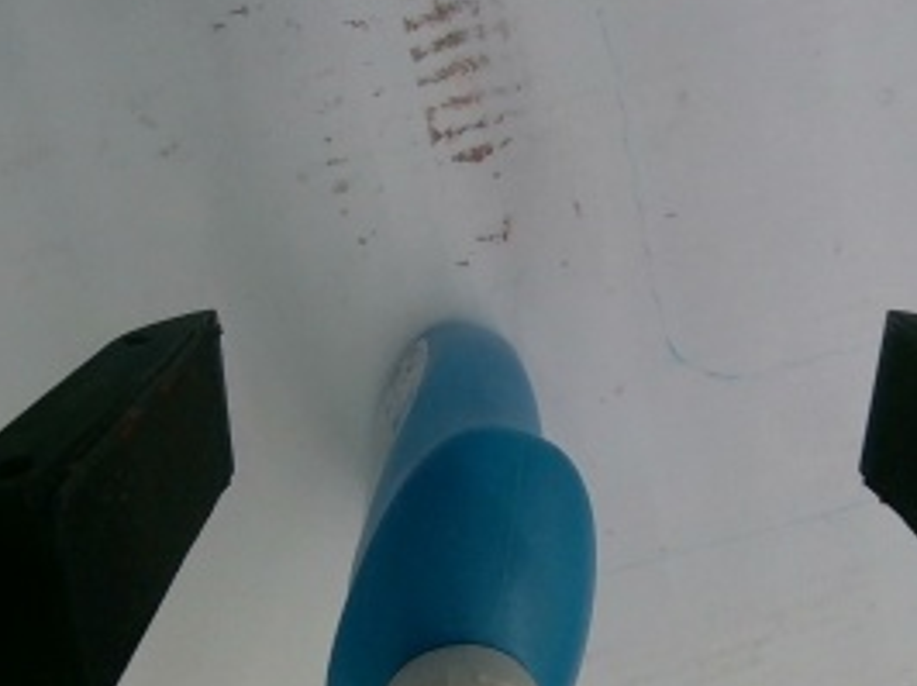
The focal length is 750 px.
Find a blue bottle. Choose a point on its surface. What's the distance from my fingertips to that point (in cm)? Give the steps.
Where the fingertips would meet: at (534, 346), depth ≈ 11.2 cm
Blue bottle: at (467, 608), depth ≈ 14.0 cm
Forward = object depth − fingertip depth = 14.0 − 11.2 = 2.8 cm
Right of the fingertips ≈ -1.0 cm
Down from the fingertips ≈ 5.1 cm
Straight-line distance = √(forward² + right² + down²) = √(2.8² + (-1.0)² + 5.1²) = 5.9 cm
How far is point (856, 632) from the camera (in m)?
0.35
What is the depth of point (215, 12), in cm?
28.4
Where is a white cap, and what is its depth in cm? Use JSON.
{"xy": [463, 680], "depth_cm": 13.0}
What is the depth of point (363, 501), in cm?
31.7
